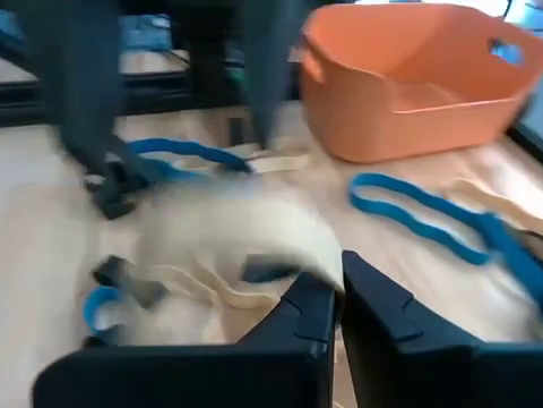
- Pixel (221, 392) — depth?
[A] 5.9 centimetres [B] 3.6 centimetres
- [B]
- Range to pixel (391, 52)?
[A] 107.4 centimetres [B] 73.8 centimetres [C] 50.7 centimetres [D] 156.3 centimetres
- [C]
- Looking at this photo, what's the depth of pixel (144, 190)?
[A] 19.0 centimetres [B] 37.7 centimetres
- [B]
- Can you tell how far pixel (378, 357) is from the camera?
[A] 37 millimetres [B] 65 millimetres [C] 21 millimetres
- [B]
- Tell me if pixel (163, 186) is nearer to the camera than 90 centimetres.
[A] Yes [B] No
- [A]
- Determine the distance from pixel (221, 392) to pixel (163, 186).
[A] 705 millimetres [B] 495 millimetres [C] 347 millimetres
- [C]
